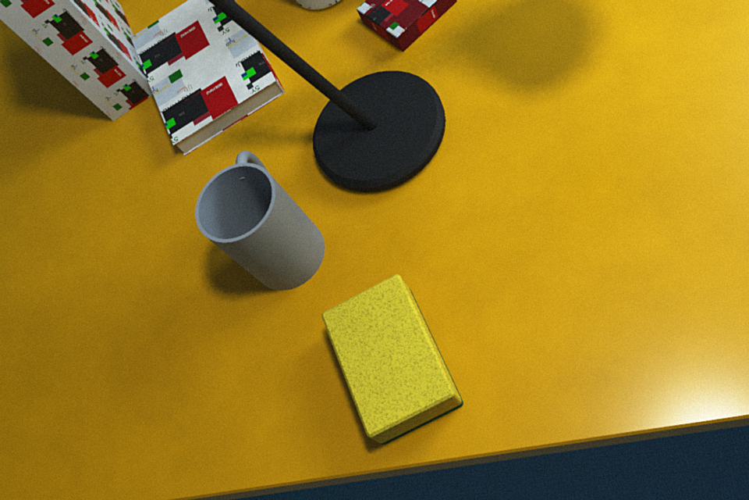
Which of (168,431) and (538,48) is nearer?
(168,431)

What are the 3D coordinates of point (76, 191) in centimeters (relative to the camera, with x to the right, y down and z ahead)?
(-32.5, -6.3, 79.2)

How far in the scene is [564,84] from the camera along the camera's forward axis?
0.65 m

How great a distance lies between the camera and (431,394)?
0.53 metres

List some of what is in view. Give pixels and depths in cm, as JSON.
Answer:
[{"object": "book", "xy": [204, 72], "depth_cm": 77.4}]

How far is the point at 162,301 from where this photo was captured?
692 millimetres

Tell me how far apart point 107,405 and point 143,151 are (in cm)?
27.6

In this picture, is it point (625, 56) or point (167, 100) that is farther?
point (167, 100)

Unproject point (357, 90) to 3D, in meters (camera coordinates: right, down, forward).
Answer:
(-0.016, -0.154, 0.700)

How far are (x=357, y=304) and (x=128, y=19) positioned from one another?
1.738 ft

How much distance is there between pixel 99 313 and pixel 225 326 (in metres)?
0.14

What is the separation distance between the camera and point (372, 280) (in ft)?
2.06

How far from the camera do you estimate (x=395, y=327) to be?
0.56 m

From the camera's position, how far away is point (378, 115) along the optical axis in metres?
0.68

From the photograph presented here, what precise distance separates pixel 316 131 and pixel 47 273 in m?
0.32

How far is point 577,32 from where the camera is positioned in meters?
0.67

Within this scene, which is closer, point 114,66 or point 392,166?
point 392,166

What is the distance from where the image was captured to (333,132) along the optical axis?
68.7 centimetres
